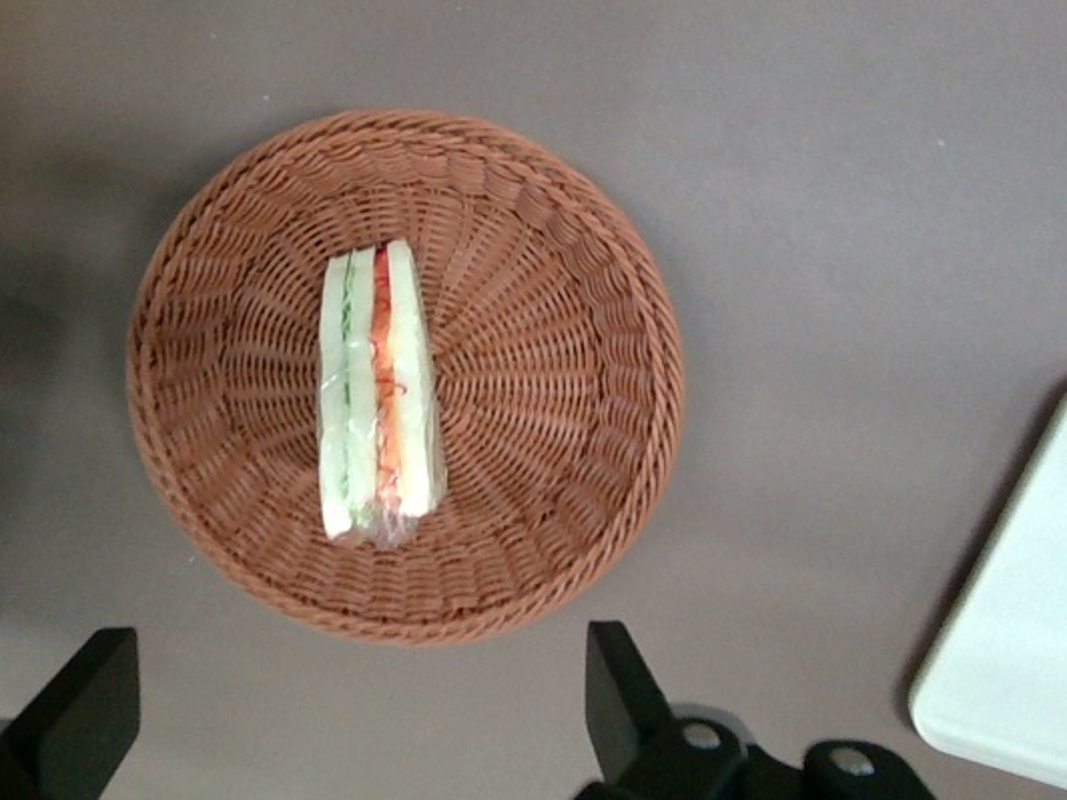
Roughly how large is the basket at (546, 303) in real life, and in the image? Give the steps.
Actual span ≈ 29.0 cm
Edges: (129, 377), (682, 377)
Apparent span = 682 − 129 = 553 px
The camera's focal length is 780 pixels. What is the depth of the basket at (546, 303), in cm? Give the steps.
Depth = focal length × actual span / apparent span = 780 × 29.0 / 553 = 40.9 cm
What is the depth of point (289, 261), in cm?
43.5
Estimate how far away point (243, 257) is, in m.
0.43
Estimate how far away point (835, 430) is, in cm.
46.0
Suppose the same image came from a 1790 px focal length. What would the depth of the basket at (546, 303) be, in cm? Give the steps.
Depth = focal length × actual span / apparent span = 1790 × 29.0 / 553 = 93.9 cm
